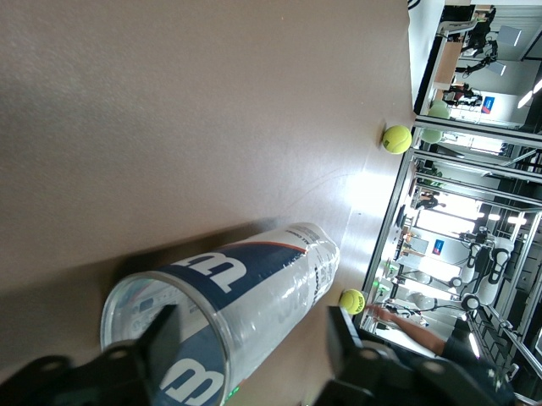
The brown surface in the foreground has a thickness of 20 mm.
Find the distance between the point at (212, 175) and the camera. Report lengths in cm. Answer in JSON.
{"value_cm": 21.6}
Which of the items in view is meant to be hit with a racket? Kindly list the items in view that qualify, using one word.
Balls
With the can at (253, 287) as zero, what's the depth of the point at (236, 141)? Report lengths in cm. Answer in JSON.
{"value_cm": 5.4}
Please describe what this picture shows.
A clear cylindrical container with a blue and white label lies on a brown surface near two tennis balls, with dark gripper fingers in the foreground and robot arms and metal frames in the background.
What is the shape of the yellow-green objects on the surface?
Round, like a sphere.
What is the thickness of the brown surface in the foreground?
20 mm
